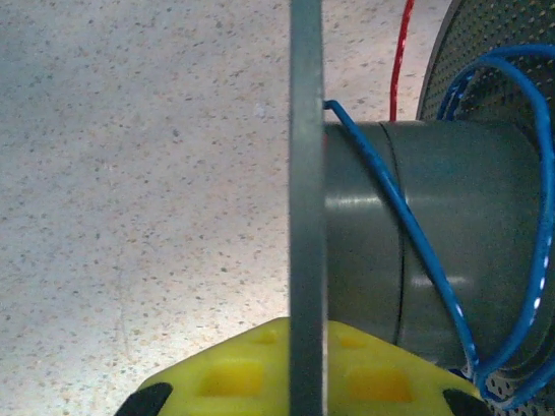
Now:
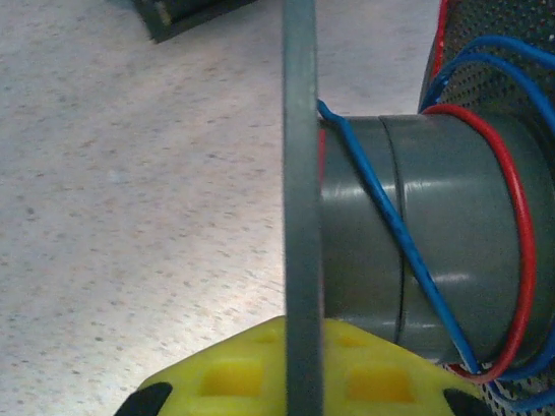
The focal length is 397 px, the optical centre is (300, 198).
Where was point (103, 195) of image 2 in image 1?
[246, 127]
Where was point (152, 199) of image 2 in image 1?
hidden
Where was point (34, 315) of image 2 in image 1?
[166, 236]
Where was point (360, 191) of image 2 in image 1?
moved
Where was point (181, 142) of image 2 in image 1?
[331, 83]
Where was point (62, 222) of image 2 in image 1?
[204, 148]
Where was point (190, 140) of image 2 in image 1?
[340, 82]
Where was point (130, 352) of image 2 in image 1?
[252, 288]
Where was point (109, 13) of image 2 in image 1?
out of view
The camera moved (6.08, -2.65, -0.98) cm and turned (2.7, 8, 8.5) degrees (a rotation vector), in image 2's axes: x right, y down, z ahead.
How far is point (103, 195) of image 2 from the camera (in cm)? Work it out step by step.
In image 1: (246, 127)
Lens distortion: small
Corrected for the turn = (246, 127) rotated by (-2.7, -8, -8.5) degrees = (180, 157)
Disparity in x = 180 - 103 = 77 px
Pixels from centre = 180 - 300 = -120 px
Depth = (focal length × move right - pixels from centre × move ahead) / disparity = (397 × 6.08 - (-120) × (-0.98)) / 77 = (2413.76 - 117.6) / 77 = 2296.16 / 77 = 29.8 cm
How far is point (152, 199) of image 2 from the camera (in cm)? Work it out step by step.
In image 1: hidden, so can't triangulate
Estimated depth ≈ 29.4 cm
